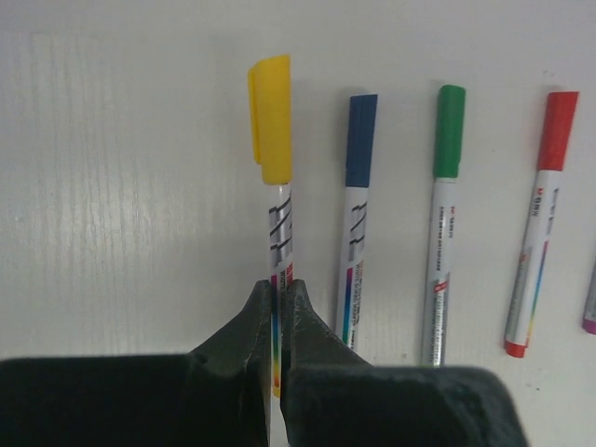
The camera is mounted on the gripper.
If the green-ended pen at pixel (452, 95) stays put, does the yellow cap at pixel (270, 74) need a nudge closer to the camera or farther from the camera to meet it?
farther
Taking the red cap at pixel (562, 102) as the reference, is the yellow cap at pixel (270, 74) farther or closer from the camera's point of view?
closer
Compared with the yellow cap at pixel (270, 74), is the red cap at pixel (562, 102) further right or left in the photo?
right
For the green-ended pen at pixel (452, 95) to end up at the yellow cap at pixel (270, 74), does it shift right or left?
left
To reach the yellow cap at pixel (270, 74), which way would the blue-ended pen at pixel (363, 106) need to slide across the image, right or left?
left
